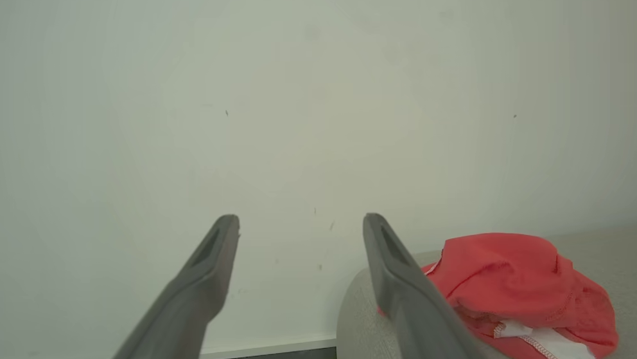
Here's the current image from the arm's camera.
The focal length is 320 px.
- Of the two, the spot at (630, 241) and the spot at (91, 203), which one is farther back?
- the spot at (91, 203)
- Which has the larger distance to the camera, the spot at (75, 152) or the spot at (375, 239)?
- the spot at (75, 152)
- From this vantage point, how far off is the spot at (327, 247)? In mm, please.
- 650 millimeters
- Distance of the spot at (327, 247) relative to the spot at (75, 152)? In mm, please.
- 515 millimeters
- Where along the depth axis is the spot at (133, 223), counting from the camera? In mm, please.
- 604 millimeters
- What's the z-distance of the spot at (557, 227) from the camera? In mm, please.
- 681 millimeters
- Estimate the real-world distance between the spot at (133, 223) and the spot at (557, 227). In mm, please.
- 899 millimeters
